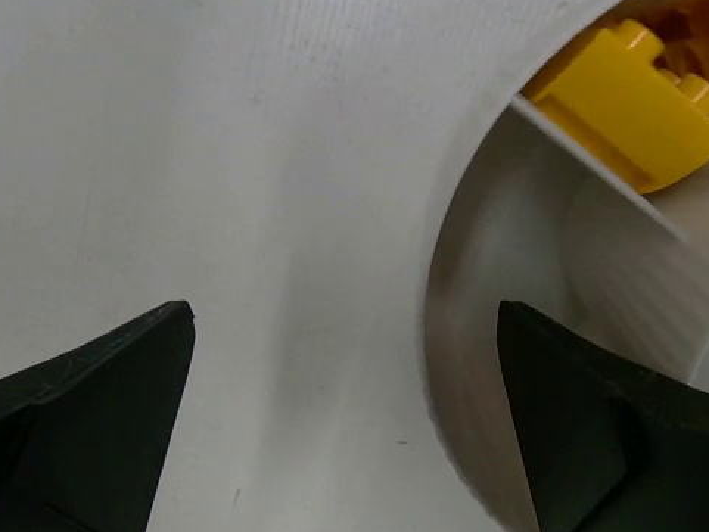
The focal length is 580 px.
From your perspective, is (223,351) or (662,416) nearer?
(662,416)

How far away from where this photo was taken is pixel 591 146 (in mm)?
111

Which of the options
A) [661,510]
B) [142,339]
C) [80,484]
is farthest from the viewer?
[142,339]

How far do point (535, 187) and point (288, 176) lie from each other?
0.281 feet

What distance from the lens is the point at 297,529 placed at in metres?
0.259

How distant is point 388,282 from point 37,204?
0.458 feet

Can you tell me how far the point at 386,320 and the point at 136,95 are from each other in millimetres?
123

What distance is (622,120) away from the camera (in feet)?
0.342

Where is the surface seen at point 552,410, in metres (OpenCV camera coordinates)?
(0.037, 0.027, 0.107)

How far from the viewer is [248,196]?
0.695 ft

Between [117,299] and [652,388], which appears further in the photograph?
[117,299]

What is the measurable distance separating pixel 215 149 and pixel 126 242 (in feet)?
0.176

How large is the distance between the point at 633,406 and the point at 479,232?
11.3 cm

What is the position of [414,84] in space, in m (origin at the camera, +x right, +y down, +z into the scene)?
(0.020, -0.061, 0.191)

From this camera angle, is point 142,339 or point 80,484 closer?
point 80,484

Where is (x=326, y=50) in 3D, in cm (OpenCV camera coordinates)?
(-0.9, -7.2, 19.1)

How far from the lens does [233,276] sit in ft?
0.732

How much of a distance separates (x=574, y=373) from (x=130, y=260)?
18.1 cm

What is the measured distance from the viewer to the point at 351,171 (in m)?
0.204

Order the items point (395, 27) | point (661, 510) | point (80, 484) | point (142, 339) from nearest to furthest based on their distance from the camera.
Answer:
point (661, 510)
point (80, 484)
point (142, 339)
point (395, 27)

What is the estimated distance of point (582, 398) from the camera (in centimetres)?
9.2

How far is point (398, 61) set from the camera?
189 mm

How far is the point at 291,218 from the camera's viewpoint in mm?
212
